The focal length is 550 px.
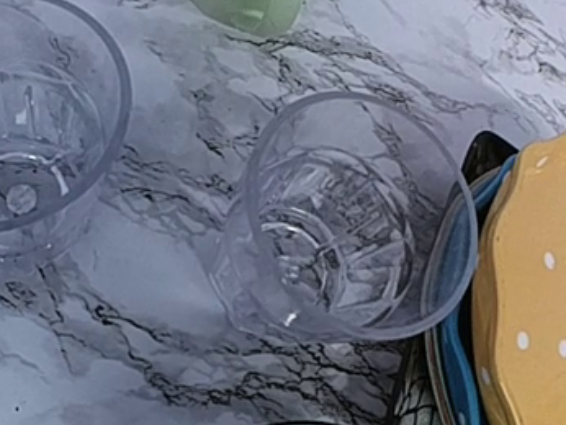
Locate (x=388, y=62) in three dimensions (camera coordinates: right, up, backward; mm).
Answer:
(64, 91, -322)

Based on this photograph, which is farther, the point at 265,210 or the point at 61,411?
the point at 265,210

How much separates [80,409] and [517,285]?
0.189 meters

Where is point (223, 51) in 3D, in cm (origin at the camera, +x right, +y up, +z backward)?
(-3.0, 8.5, -28.3)

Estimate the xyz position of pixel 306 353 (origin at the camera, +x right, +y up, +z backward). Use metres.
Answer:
(0.011, -0.064, -0.243)

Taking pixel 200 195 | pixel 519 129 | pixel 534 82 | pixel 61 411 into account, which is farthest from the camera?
pixel 534 82

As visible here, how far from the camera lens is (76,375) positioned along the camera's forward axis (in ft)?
0.675

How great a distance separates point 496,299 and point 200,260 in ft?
0.411

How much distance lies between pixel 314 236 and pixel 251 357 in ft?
0.214

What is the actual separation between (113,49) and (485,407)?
0.190 meters

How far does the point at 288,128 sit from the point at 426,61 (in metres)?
0.192

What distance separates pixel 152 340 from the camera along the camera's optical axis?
0.222 metres

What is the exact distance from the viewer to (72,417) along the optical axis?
0.654 ft

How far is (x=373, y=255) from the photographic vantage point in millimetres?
255

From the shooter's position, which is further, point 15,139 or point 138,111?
point 138,111

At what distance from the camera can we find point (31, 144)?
22.9 centimetres

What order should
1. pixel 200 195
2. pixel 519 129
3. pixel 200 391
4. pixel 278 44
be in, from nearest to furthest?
pixel 200 391 → pixel 200 195 → pixel 278 44 → pixel 519 129

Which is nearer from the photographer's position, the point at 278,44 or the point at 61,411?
the point at 61,411

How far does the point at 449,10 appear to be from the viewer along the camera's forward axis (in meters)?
0.364

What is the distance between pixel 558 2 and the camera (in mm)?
432

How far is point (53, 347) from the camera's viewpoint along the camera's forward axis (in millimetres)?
206

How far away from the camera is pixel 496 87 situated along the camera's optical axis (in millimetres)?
353
